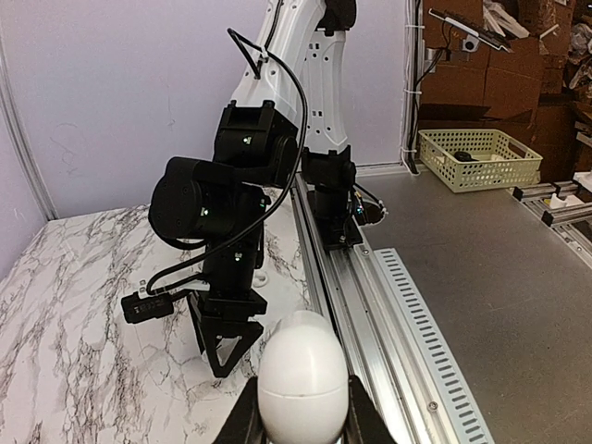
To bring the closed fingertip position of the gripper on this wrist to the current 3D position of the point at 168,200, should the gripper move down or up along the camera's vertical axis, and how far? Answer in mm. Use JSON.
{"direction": "up", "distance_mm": 77}

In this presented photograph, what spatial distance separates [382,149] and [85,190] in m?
0.801

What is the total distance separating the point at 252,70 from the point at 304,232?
32.3cm

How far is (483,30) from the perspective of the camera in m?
0.489

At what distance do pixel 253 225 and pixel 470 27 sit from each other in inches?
24.00

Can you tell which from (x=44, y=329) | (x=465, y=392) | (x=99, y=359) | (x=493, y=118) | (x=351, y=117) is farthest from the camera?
(x=493, y=118)

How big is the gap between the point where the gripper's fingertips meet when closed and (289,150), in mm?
250

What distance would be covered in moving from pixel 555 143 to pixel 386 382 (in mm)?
2984

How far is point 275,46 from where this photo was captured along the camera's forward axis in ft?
0.978

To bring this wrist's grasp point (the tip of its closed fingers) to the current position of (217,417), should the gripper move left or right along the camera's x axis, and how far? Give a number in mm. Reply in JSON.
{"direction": "left", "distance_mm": 94}

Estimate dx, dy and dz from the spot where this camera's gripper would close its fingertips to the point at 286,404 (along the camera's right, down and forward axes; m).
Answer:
(-0.005, -0.012, -0.028)

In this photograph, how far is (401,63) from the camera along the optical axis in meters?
0.642

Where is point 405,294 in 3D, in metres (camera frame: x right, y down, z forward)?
(0.149, 0.095, 0.427)

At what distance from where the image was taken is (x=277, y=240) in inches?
21.76

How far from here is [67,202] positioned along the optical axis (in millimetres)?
714

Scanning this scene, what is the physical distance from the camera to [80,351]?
0.359 meters

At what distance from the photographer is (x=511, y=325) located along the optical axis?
356 mm

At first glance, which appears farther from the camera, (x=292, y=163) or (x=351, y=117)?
(x=351, y=117)

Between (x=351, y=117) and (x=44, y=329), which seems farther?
(x=351, y=117)

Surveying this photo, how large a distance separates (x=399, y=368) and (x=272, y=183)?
0.254 meters

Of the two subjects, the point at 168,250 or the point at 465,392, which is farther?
the point at 168,250

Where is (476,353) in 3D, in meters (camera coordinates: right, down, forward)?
(0.221, 0.158, 0.332)

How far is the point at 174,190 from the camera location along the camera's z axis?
242 mm

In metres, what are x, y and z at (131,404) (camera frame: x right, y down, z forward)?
(-0.207, 0.214, 0.300)

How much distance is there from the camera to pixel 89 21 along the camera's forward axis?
1.591 ft

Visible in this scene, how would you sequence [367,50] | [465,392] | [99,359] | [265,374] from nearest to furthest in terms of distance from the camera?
[265,374] → [465,392] → [99,359] → [367,50]

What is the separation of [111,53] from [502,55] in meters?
2.346
